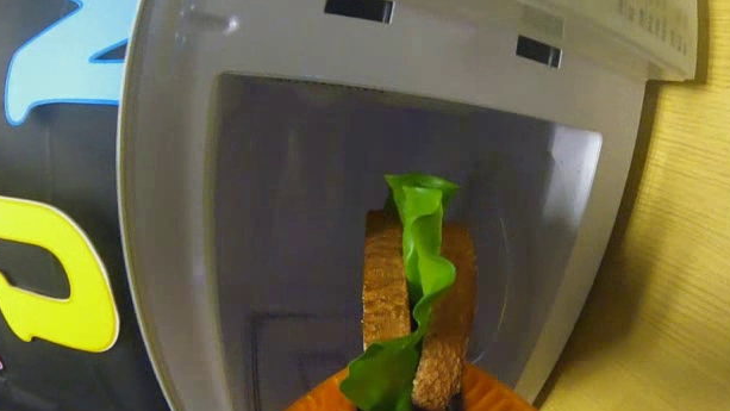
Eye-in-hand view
Prompt: Checking: how far is the open microwave at (403, 8) from my camera right now?
Response: Estimated at 11.4 centimetres.

Prompt: Pick the nearer of the sandwich at (415, 293) and the point at (135, 402).
Response: The sandwich at (415, 293), I think.

Prompt: From this vantage point, how far off is the point at (486, 384)?
Response: That's 10.9 centimetres.

Prompt: Is the point at (722, 296) or is the point at (169, 78) the farther one from the camera?
Response: My answer is the point at (722, 296).

Prompt: Which is closer to where the photo was taken from, the point at (175, 244) or the point at (684, 273)?
Response: The point at (175, 244), I think.

Prompt: Depth to the point at (295, 72), please.
Response: Estimated at 11.6 centimetres.

Prompt: How far apart are the point at (295, 72) and the point at (722, 296) in real space, point to point?
Response: They're about 22.5 centimetres apart.

